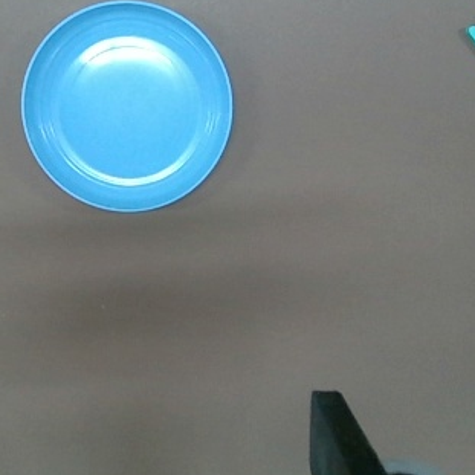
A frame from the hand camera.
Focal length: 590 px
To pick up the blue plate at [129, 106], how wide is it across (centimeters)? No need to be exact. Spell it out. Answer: twenty centimetres
